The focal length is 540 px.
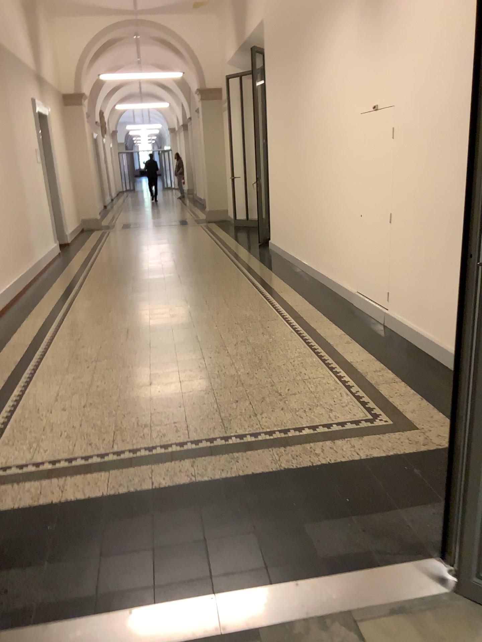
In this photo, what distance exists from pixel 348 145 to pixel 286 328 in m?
1.79

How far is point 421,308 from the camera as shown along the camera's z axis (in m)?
3.95

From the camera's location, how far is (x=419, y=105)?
366 centimetres

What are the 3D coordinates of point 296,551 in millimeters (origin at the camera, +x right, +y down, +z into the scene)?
(202, 868, 2000)

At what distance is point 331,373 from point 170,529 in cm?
179

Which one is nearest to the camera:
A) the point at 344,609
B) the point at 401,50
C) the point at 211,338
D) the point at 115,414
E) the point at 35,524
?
the point at 344,609

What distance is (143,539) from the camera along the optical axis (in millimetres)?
2109

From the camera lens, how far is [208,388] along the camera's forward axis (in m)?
3.50

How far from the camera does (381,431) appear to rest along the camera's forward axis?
2832mm

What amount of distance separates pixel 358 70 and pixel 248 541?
158 inches

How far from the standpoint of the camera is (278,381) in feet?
11.7

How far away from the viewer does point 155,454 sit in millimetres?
2732

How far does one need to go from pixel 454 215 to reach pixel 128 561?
284cm

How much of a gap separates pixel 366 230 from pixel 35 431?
318 cm

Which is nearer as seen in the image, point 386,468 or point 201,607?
point 201,607

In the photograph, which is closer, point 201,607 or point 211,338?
point 201,607

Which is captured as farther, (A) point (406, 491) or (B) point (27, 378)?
(B) point (27, 378)

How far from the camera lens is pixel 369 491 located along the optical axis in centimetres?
233

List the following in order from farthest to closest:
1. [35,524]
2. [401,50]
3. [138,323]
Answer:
[138,323] > [401,50] > [35,524]

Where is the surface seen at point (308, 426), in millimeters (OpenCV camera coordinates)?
(365, 586, 2932)

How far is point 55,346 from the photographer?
4.47m

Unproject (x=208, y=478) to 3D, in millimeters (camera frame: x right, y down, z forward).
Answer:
(-156, 744, 2496)

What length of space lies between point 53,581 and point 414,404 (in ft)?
6.93
